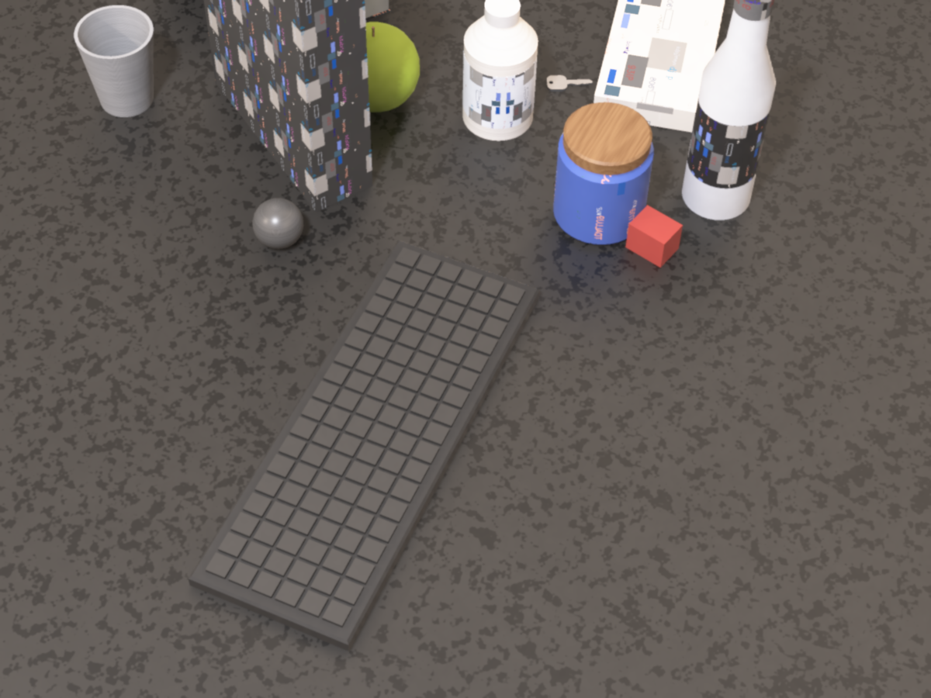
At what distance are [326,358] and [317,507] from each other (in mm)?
141

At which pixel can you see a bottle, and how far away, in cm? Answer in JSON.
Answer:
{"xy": [499, 72], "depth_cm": 145.5}

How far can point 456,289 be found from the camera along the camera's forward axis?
139.5 centimetres

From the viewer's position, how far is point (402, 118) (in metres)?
1.54

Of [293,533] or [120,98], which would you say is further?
[120,98]

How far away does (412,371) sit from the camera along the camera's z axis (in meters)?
1.35

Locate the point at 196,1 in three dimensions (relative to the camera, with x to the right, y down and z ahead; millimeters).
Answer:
(-258, -334, 1628)

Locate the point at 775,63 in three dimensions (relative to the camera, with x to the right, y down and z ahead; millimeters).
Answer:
(290, -267, 1587)

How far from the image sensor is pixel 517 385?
1.36 m

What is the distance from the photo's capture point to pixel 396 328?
4.494 feet

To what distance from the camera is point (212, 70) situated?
1.57 meters

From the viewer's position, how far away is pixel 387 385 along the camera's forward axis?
4.381 ft

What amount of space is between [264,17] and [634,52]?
371 mm

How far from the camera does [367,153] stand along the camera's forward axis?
1449 mm

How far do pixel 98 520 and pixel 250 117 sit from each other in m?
0.42

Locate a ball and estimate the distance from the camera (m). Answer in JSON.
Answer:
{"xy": [278, 223], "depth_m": 1.409}

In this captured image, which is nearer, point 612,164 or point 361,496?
point 361,496

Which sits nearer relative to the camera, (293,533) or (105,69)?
(293,533)

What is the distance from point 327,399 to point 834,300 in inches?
17.08
